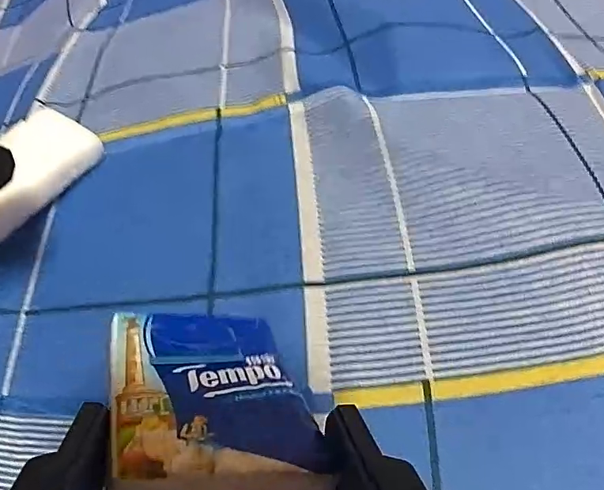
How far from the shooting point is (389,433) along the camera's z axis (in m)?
0.152

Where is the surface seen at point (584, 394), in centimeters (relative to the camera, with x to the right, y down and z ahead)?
(10.3, 5.0, 14.7)

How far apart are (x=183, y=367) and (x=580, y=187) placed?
0.607 feet

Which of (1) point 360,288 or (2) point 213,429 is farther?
(1) point 360,288

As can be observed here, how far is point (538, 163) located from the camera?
0.672 ft

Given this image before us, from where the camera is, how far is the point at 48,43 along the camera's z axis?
1.330 feet

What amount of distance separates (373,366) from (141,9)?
1.136ft

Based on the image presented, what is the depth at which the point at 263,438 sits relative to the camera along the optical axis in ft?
0.349

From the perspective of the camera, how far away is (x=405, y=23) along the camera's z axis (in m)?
0.268

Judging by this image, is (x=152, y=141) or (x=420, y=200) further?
(x=152, y=141)

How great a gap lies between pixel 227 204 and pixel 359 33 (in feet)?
0.448

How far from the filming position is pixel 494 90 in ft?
0.774

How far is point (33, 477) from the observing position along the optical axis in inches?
2.90

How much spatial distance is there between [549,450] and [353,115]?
0.569 ft

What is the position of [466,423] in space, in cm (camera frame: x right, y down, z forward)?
(5.7, 5.8, 15.0)

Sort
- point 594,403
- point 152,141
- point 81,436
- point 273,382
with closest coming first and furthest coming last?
point 81,436
point 273,382
point 594,403
point 152,141

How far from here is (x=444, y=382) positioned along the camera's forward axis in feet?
0.523

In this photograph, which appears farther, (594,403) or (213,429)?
(594,403)

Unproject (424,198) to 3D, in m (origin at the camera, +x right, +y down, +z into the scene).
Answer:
(0.053, -0.020, 0.203)

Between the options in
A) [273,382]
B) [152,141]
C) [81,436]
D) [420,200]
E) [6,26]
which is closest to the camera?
[81,436]

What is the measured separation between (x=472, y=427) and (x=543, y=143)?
139mm

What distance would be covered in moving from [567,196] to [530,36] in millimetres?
130

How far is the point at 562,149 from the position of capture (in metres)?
0.208
